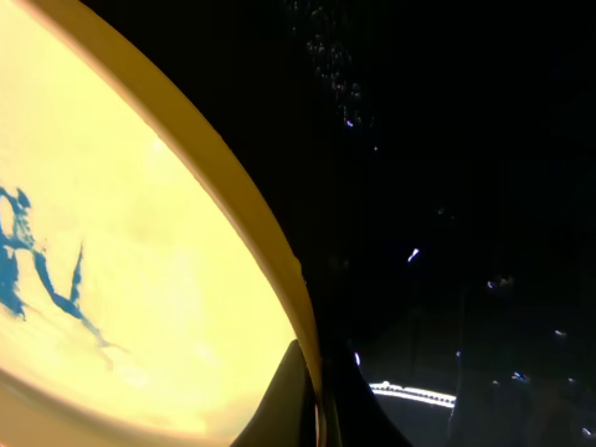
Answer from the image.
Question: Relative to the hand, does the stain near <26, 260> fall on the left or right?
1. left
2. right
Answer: 1. left

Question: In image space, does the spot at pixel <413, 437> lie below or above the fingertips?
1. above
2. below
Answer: 2. below

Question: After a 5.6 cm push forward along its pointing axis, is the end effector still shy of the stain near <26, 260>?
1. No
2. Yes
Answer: 1. No

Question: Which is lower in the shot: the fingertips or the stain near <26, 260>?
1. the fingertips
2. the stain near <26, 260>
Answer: 1. the fingertips

